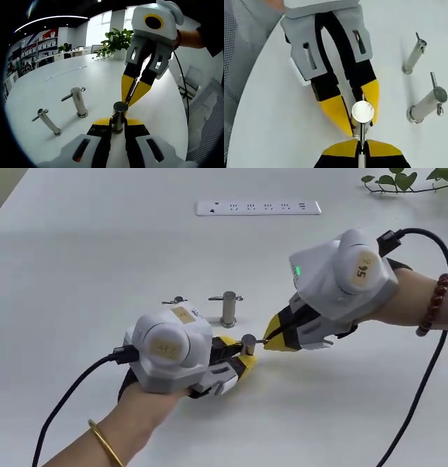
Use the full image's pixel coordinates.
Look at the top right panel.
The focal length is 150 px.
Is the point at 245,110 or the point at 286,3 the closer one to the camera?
the point at 286,3

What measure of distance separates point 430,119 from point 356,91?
120 mm

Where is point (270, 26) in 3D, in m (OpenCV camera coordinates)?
(-0.159, -0.133, 0.309)

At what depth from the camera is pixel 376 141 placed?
108 mm

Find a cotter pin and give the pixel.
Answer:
[362,130]

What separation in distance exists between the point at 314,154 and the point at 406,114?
0.128 m

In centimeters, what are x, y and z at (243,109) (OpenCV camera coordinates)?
(-14.3, 4.0, 19.2)

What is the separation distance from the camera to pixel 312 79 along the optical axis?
0.425 ft

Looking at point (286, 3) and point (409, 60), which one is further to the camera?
point (409, 60)

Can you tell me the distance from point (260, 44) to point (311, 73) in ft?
0.816

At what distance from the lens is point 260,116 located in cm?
18.7

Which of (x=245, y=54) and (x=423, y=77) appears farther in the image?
(x=245, y=54)

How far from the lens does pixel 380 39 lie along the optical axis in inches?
9.94

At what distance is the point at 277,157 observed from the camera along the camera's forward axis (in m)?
0.159

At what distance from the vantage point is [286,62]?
232 mm

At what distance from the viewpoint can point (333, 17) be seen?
0.140 meters

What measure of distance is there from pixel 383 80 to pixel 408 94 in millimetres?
43

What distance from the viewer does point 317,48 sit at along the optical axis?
5.14 inches
